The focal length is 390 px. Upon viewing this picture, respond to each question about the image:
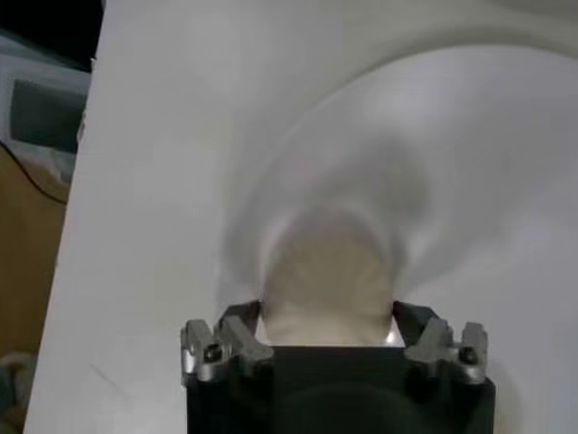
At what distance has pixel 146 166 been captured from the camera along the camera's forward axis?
0.865 feet

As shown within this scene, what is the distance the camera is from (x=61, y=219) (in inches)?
40.98

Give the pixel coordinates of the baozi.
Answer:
[329,277]

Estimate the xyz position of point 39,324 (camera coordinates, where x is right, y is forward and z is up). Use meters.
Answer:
(-0.665, 1.058, -0.288)

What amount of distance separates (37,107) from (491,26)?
0.86 meters

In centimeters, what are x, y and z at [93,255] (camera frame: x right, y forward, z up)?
(-13.2, 26.8, -2.6)

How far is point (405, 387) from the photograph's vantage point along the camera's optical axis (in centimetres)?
14.0

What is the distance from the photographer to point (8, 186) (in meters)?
1.06

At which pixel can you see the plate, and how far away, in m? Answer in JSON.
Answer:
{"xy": [542, 211], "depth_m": 0.229}

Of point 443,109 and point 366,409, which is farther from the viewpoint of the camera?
point 443,109

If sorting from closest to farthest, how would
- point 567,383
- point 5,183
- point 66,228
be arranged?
point 567,383
point 66,228
point 5,183

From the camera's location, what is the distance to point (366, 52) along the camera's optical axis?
0.811 feet

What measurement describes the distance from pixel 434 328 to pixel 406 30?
18.5 cm

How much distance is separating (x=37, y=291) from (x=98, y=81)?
1.00 meters

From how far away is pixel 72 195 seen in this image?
0.885 ft

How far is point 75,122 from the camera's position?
80.8cm

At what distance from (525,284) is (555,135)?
92 mm

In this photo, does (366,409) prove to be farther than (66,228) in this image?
No

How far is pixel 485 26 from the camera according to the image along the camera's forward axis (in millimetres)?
238
